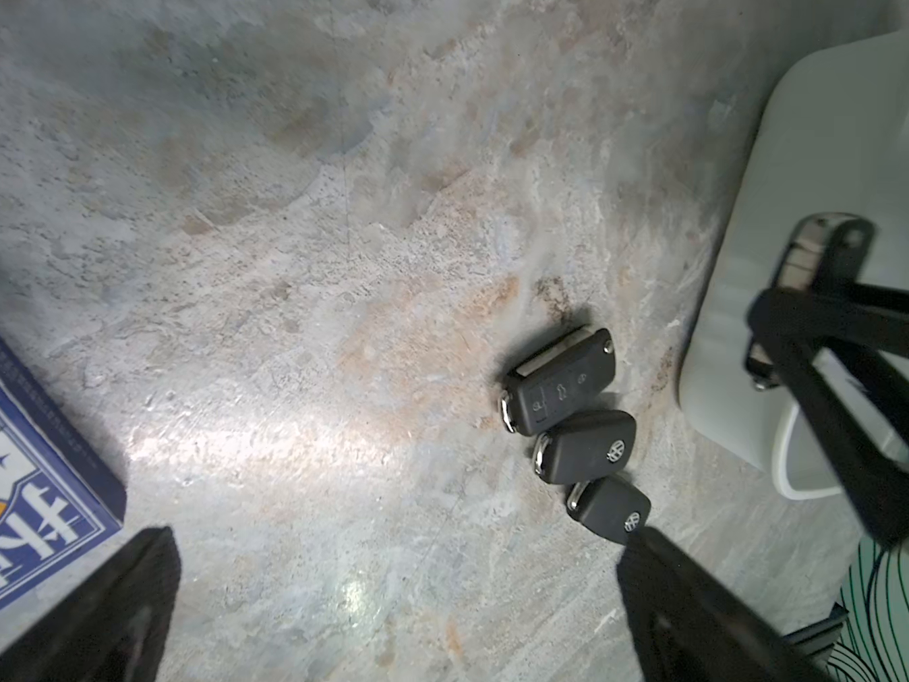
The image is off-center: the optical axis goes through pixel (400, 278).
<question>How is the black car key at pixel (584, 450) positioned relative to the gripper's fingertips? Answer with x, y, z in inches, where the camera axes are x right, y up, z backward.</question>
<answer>(3.8, -1.1, -5.4)</answer>
